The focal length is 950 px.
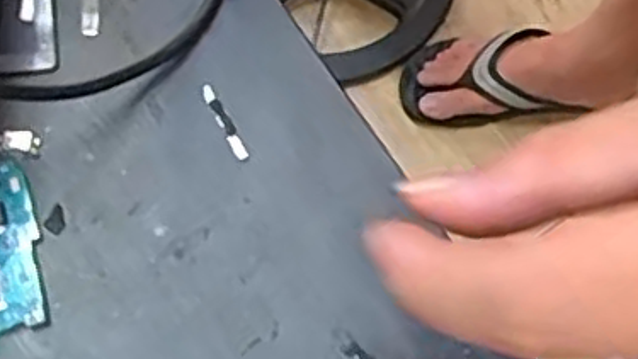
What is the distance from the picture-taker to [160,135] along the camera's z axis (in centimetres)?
26.1

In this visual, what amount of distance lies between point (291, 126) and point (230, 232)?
0.04 m

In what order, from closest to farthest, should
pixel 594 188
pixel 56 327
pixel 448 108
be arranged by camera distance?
pixel 594 188, pixel 56 327, pixel 448 108

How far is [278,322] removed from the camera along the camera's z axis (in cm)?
24.7

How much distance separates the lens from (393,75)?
1.11 meters

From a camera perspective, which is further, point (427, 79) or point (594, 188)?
point (427, 79)

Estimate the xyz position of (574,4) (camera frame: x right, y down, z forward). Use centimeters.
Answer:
(30.0, -20.6, 111.4)

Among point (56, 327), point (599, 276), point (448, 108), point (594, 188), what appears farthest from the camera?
point (448, 108)

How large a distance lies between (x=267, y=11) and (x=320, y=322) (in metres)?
0.09

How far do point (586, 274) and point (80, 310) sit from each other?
13.6 cm

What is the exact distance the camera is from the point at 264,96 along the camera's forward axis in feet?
0.88

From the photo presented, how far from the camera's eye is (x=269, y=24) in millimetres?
276

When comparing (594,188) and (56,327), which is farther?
(56,327)

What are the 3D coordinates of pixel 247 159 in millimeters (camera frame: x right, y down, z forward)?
(-20, -6, 260)

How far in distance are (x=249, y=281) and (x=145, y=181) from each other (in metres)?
0.04

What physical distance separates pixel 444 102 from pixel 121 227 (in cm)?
83.7

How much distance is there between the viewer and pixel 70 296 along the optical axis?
247 millimetres

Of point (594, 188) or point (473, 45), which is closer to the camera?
point (594, 188)

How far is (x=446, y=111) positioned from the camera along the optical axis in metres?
1.06

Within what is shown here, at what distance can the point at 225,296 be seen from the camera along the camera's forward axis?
0.815ft

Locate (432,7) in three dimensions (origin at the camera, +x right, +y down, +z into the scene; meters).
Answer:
(0.134, -0.201, 1.109)

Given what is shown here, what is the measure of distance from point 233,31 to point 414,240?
0.334 feet

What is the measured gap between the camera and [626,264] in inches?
6.39
